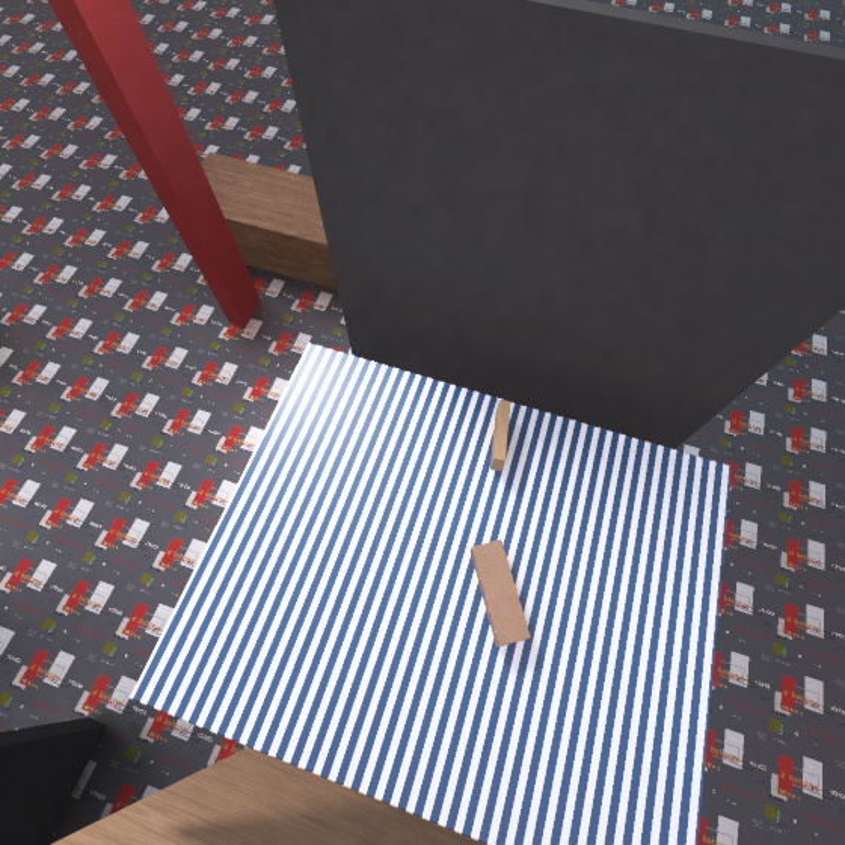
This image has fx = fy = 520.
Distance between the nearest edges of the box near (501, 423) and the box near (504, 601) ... 12.9 cm
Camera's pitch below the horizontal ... 65°
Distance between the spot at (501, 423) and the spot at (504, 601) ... 29.4 cm
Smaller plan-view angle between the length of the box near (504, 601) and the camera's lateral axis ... 77°
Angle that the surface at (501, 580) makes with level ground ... 0°
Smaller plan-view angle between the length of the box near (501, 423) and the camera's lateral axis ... 82°
